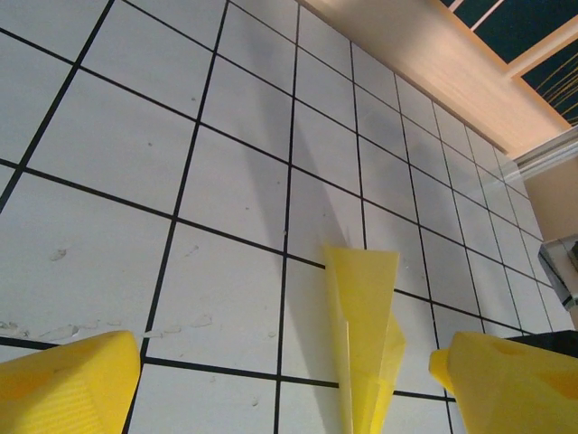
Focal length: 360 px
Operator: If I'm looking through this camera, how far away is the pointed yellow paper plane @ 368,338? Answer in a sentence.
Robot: It's roughly 28.7 cm from the lens.
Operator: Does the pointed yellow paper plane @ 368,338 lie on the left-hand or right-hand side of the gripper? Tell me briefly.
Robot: Right, as far as I can tell.
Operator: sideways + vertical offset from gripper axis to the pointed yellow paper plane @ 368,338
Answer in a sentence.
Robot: Shift 6.3 cm right and 14.2 cm down.
